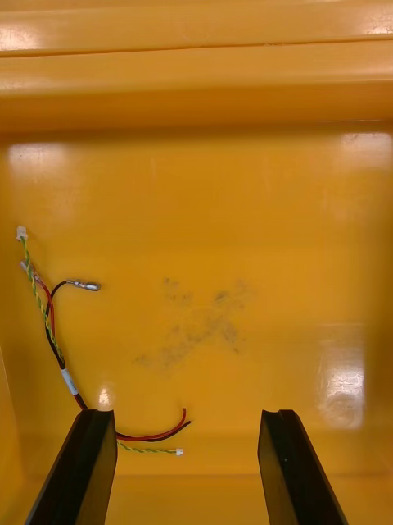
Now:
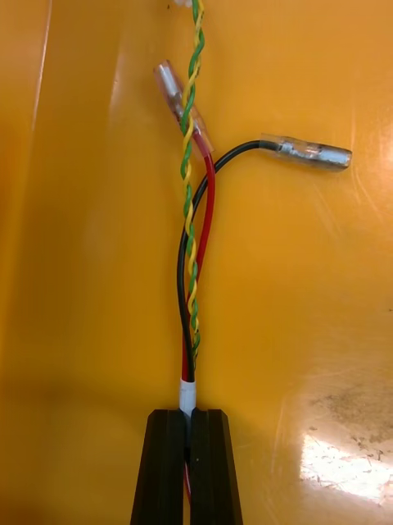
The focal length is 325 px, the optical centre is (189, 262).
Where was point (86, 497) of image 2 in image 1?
[61, 425]
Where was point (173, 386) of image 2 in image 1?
[75, 371]
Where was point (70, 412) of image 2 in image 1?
[41, 392]
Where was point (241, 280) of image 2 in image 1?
[83, 324]
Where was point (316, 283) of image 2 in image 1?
[110, 318]
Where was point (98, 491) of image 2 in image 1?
[65, 422]
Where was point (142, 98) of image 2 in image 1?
[23, 273]
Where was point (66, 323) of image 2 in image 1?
[27, 358]
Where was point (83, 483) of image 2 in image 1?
[57, 420]
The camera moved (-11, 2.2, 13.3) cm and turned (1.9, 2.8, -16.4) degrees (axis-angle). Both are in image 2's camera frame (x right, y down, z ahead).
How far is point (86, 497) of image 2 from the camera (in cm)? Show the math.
Match in image 1: (61, 425)
Lens distortion: small
Corrected for the turn = (61, 425) rotated by (-1.9, -2.8, 16.4) degrees = (-4, 396)
Shift in y = 396 - 497 = -101 px
Pixels from centre = 396 - 262 = 134 px
Depth = (focal length · move down - pixels from centre · move ahead) / shift = (325 · 2.2 - 134 · 13.3) / (-101) = (715 - 1782.2) / (-101) = -1067.2 / (-101) = 10.6 cm
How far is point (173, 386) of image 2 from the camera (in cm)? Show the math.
Match in image 1: (75, 371)
Lens distortion: small
Corrected for the turn = (75, 371) rotated by (-1.9, -2.8, 16.4) degrees = (27, 345)
Shift in x = 27 - 173 = -146 px
Pixels from centre = 27 - 189 = -162 px
Depth = (focal length · move right - pixels from centre · move ahead) / shift = (325 · (-11) - (-162) · 13.3) / (-146) = (-3575 - (-2154.6)) / (-146) = -1420.4 / (-146) = 9.7 cm
